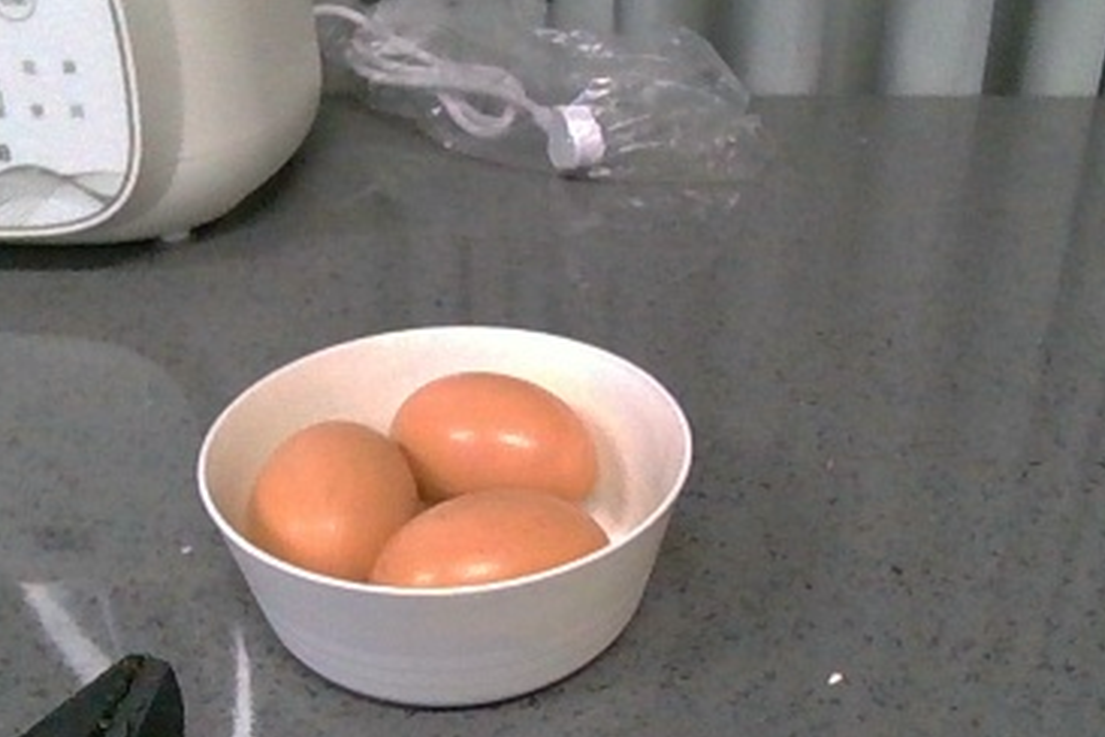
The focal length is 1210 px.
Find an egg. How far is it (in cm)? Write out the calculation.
Location: (475, 433)
Edges: (393, 436), (590, 436)
Size in pixels = 590 − 393 = 197 px
Physical size ≈ 5.1 cm
Distance = focal length × physical size / size in pixels = 1210 × 5.1 / 197 = 31.3 cm
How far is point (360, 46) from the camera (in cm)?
67.5
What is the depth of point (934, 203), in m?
0.565
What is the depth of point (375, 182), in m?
0.594
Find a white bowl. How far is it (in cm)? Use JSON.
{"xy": [469, 644], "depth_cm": 25.6}
